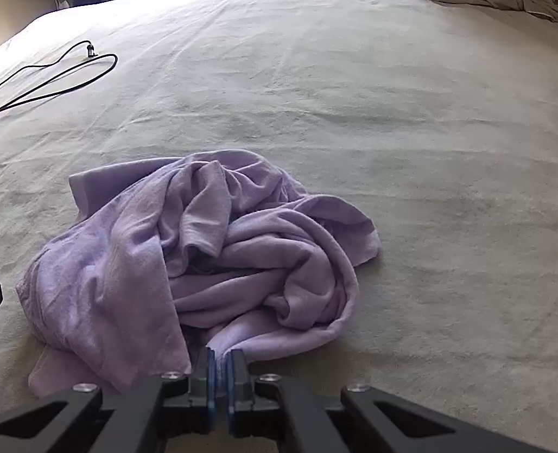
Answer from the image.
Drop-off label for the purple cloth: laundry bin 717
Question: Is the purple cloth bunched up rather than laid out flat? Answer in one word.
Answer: Yes

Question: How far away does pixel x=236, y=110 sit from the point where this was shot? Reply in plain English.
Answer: The depth is 15.6in.

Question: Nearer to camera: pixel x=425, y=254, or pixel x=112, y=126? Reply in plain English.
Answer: Pixel x=425, y=254 sits closer.

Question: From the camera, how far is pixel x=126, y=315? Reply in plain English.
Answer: About 6.9in.

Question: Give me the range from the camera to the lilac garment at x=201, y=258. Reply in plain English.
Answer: It's 8.0in away.

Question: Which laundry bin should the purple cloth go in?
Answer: The purple cloth should go in laundry bin 717.

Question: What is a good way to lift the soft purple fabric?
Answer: Pinch it gently and lift slowly.

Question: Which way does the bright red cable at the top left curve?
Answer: The cable is black, not red.

